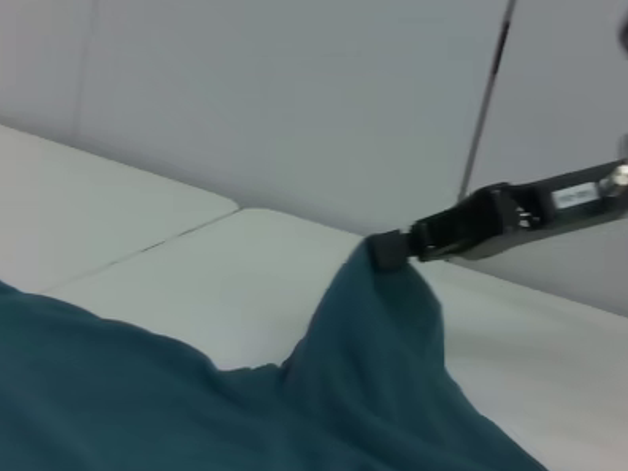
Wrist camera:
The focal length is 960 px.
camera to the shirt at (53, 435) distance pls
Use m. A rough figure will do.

0.42m, roughly.

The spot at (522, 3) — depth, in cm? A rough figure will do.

Somewhere near 75cm.

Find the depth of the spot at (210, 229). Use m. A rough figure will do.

About 0.76m.

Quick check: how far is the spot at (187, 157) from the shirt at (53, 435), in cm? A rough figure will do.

My estimate is 48cm.

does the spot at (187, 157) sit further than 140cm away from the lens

no

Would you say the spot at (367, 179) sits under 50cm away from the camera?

no

